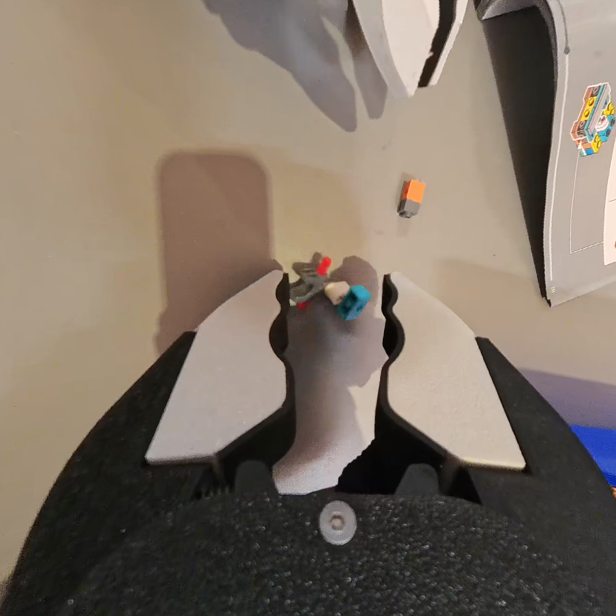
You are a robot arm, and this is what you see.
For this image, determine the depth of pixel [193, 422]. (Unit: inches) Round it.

It's about 3 inches away.

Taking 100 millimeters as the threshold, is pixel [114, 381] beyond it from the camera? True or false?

True

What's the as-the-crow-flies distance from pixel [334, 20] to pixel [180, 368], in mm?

About 179 millimeters apart.

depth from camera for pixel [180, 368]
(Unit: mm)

About 85 millimeters from the camera.

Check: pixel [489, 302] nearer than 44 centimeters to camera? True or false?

True

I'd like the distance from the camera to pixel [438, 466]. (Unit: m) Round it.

Somewhere near 0.06 meters.

